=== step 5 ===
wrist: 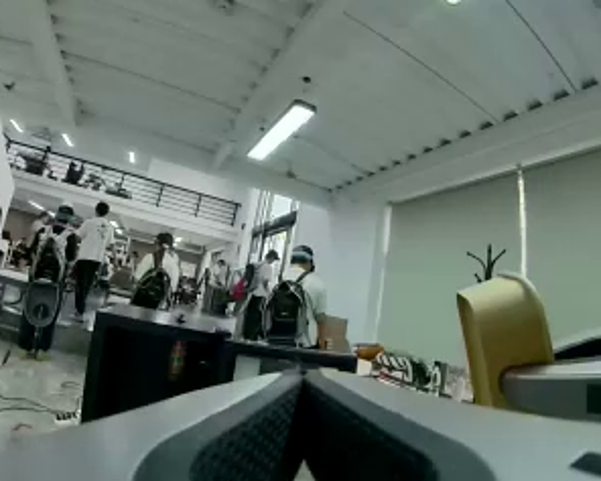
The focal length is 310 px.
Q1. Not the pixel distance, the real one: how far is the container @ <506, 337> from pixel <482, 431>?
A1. 0.16 meters

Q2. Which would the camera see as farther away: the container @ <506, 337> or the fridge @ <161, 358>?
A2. the fridge

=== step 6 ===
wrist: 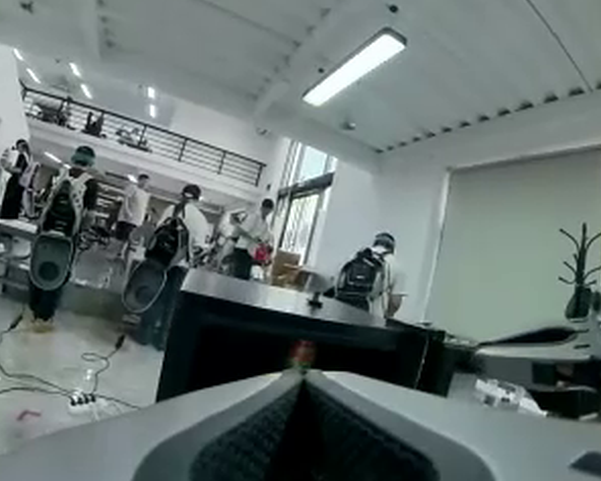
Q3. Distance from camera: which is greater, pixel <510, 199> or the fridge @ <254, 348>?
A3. pixel <510, 199>

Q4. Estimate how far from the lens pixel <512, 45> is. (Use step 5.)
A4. 1.49 meters

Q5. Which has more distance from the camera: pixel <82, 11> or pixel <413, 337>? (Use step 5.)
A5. pixel <413, 337>

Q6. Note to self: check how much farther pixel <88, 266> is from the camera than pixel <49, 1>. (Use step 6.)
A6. 1.06 meters

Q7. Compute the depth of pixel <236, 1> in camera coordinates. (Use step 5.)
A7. 1.54 meters

